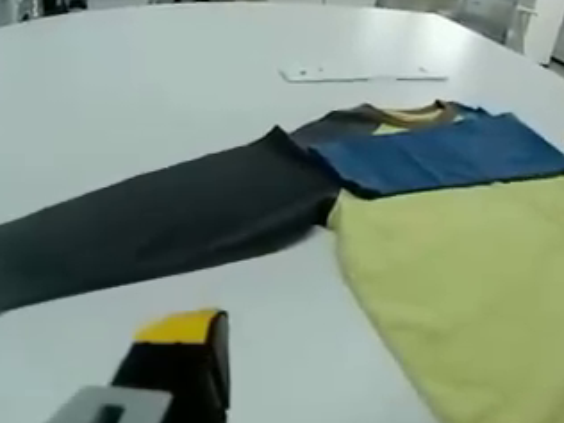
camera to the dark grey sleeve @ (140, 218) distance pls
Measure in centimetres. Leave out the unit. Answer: 28.5
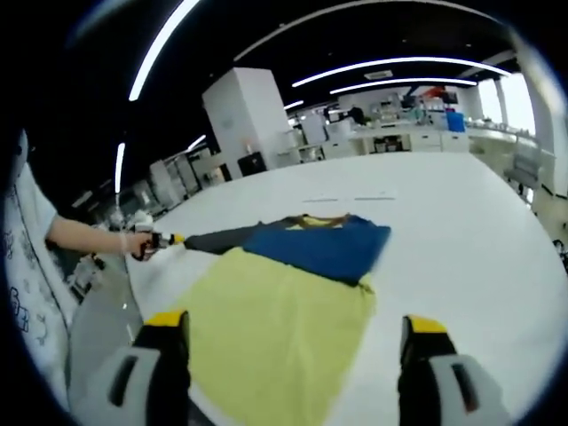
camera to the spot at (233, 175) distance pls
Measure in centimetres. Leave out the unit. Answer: 327.4
